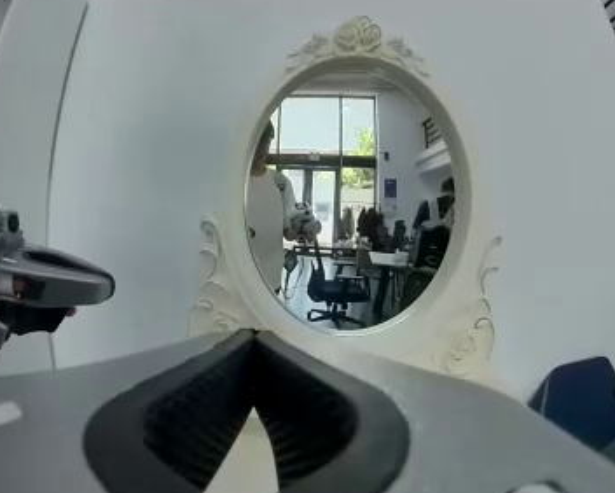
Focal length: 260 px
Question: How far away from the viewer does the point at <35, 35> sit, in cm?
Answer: The camera is 33.6 centimetres from the point at <35, 35>.

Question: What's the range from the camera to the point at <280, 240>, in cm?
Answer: 55.1 centimetres from the camera.

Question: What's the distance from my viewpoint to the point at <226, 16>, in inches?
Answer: Depth: 18.0 inches.

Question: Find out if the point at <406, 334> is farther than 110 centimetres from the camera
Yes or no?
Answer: no

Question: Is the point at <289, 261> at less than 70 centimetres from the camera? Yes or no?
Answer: yes

